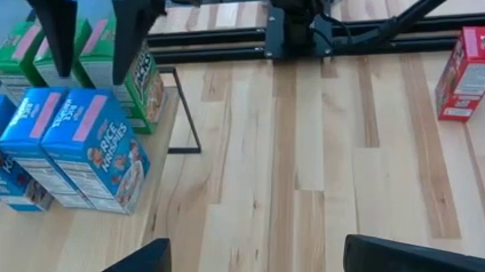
Operator: Starting from the centre of the picture, which direction leads away from the blue box at (41, 102), right or left?
Robot: right
Operator: If you kept only the pixel columns with index above width / 2, would the part of the blue box at (41, 102) still be visible?
Robot: no
